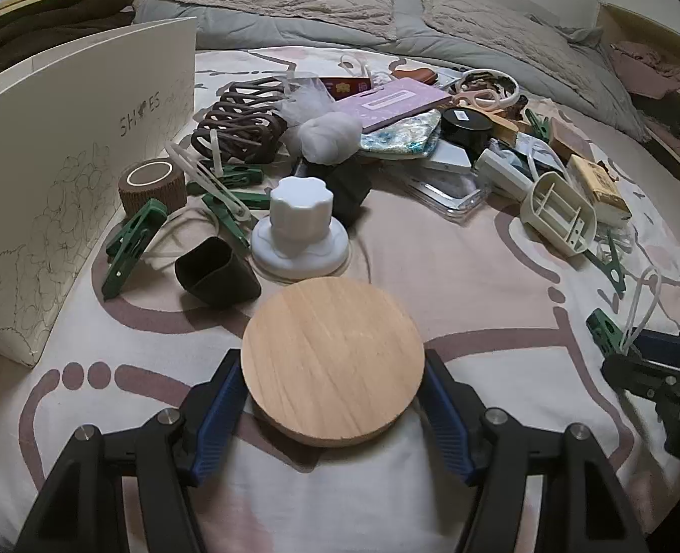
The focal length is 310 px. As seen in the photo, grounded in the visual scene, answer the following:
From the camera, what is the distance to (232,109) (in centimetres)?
20.1

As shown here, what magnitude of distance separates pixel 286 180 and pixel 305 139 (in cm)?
3.9

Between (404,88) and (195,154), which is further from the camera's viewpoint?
(404,88)

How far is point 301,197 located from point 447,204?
0.354 ft

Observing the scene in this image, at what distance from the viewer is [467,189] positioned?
0.694 ft

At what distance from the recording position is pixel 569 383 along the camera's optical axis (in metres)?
0.116

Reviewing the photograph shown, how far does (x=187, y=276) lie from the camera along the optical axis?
4.77 inches

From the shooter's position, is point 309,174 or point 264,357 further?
point 309,174

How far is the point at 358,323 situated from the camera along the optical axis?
0.114 metres

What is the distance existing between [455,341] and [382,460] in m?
0.061

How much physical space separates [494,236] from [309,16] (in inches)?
32.02

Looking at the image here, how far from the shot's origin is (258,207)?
0.172 m

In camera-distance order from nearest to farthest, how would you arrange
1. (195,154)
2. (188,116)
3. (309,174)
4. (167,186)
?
(167,186), (309,174), (195,154), (188,116)

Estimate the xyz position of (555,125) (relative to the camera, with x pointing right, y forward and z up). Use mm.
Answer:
(256, 267, 177)

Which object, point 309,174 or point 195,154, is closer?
point 309,174

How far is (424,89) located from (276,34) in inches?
25.24

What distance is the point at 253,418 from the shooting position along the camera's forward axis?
3.97 inches

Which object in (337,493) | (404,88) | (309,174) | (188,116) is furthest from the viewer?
(188,116)

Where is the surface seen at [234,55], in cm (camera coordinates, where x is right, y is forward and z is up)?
(-18.0, 41.4, 38.6)

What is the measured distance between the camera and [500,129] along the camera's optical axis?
0.228 metres

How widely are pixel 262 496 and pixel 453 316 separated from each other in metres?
0.112

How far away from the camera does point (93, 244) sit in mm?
144

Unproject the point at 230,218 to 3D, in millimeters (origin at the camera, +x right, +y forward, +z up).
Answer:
(-59, 159, 32)
